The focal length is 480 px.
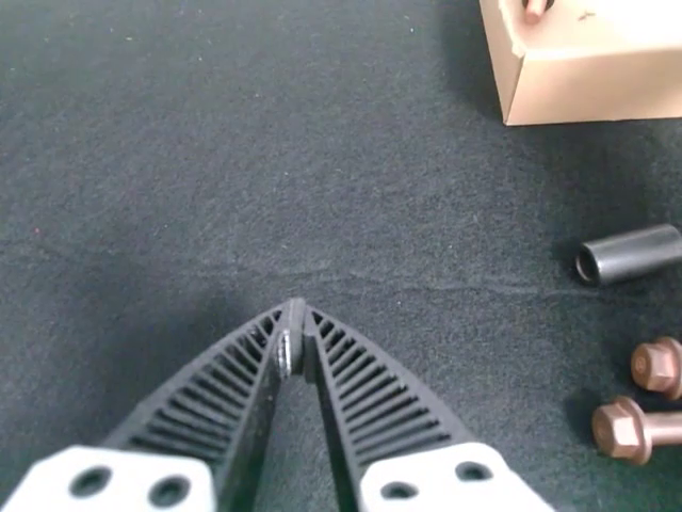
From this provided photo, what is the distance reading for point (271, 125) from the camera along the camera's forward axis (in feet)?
0.784

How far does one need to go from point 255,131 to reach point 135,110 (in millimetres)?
67

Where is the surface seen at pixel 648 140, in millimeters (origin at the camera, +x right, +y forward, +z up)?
(143, 219, 49)

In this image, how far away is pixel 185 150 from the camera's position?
0.235 meters

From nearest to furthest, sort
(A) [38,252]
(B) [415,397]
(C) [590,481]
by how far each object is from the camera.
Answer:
(B) [415,397] → (C) [590,481] → (A) [38,252]

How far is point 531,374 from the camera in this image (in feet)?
0.555

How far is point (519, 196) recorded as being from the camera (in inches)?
8.21

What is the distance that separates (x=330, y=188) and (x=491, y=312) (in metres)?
0.087

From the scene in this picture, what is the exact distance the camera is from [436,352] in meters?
0.176

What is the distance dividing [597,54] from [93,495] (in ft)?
0.722

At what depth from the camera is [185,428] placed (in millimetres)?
85

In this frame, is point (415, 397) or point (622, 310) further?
point (622, 310)

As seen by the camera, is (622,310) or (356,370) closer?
(356,370)

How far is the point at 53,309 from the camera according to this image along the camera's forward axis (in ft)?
0.648

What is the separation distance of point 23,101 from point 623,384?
30.8 cm

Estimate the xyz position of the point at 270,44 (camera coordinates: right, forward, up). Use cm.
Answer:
(-3.4, 26.8, 11.3)

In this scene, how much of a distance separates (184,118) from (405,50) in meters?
0.121

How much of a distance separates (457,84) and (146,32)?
179 millimetres

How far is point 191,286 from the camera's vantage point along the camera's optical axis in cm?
19.8

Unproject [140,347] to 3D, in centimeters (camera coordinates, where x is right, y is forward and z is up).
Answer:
(-7.3, 18.6, -3.7)

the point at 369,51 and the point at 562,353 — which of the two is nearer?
the point at 562,353

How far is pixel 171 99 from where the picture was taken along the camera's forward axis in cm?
25.3

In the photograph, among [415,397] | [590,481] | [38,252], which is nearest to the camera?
[415,397]
